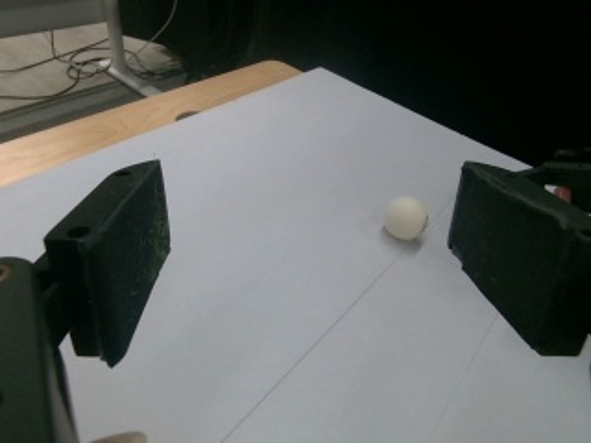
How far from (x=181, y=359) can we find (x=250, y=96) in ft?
1.344

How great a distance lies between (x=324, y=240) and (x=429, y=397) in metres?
0.155

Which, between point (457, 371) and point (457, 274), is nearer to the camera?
point (457, 371)

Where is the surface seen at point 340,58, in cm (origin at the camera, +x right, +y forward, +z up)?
(17.2, 153.7, 62.6)

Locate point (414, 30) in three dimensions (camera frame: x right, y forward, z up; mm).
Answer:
(364, 1232, 586)

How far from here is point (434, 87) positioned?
123.3cm

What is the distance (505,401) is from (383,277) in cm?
12.4

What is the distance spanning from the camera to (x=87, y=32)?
98.04 inches

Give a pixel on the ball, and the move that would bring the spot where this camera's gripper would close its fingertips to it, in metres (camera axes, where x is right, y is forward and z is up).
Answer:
(405, 218), offset (0.096, 0.253, -0.002)

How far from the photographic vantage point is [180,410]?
0.238m

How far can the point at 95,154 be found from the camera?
1.352 ft

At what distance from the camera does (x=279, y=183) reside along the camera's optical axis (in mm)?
424

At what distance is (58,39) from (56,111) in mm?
878

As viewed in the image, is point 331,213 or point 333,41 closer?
point 331,213

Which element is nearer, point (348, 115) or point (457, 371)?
point (457, 371)

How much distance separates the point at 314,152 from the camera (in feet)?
1.580

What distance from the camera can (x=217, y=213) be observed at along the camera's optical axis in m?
0.374

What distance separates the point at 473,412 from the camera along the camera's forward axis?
0.269m
